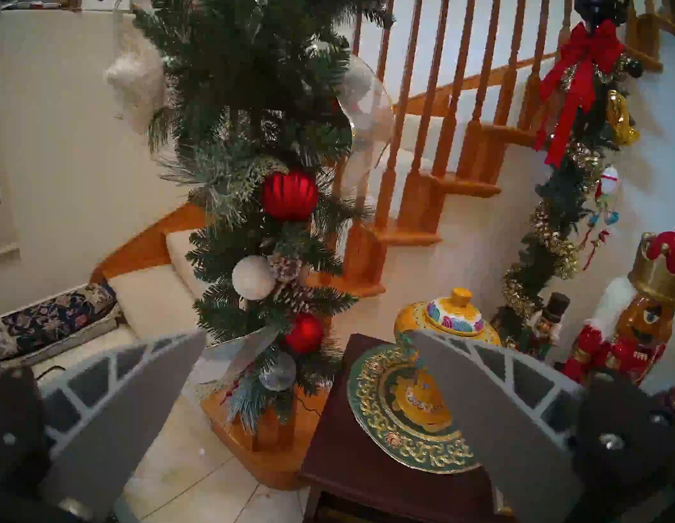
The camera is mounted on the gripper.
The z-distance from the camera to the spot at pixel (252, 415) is 63 centimeters.
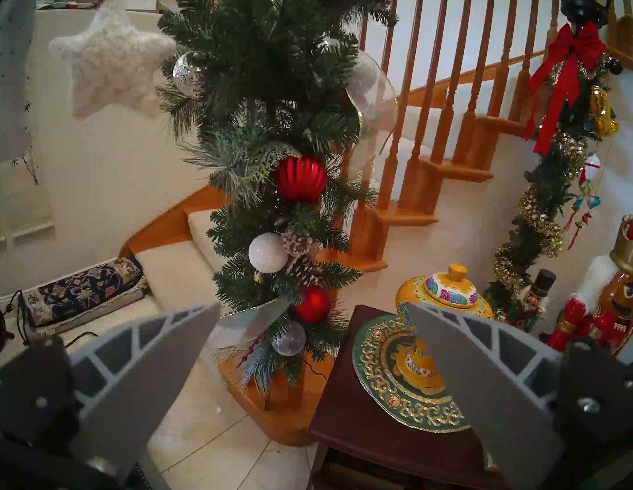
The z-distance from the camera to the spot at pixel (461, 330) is 8 centimeters.
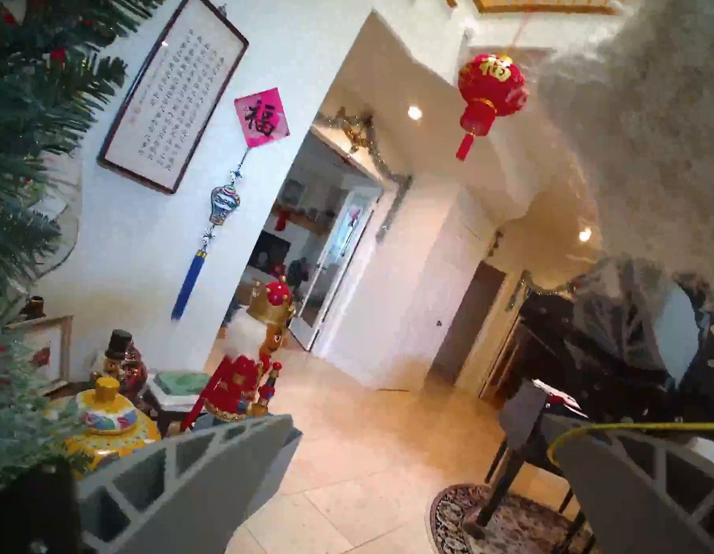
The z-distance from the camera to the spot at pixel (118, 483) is 7 centimeters.
